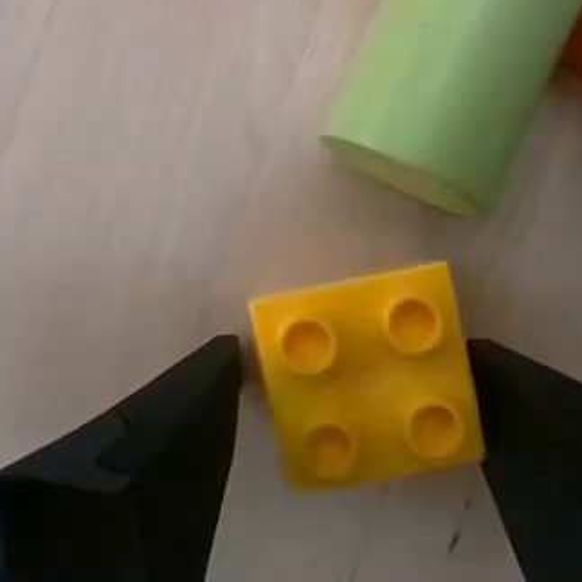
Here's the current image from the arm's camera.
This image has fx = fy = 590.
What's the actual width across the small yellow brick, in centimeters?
3.0
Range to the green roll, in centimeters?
8.3
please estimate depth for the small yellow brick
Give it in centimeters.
8.8
